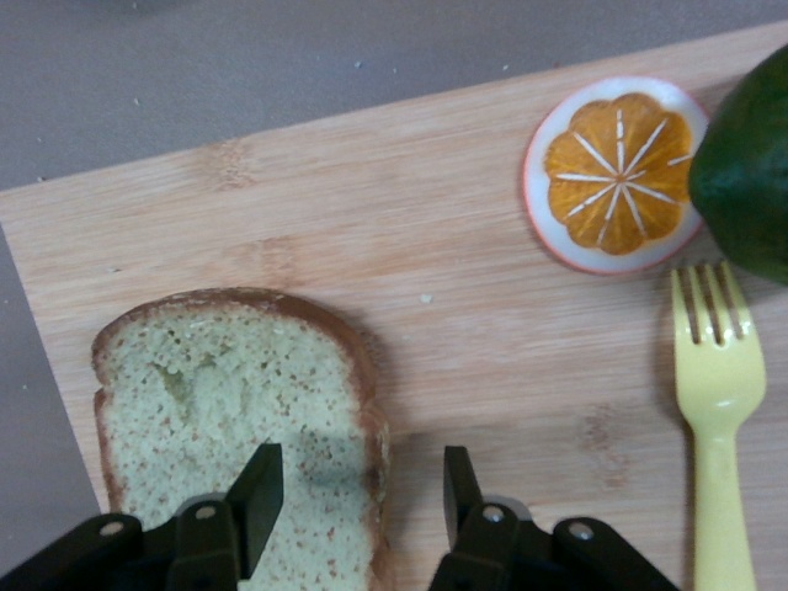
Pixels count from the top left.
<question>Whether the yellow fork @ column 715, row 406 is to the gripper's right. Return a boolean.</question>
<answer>True</answer>
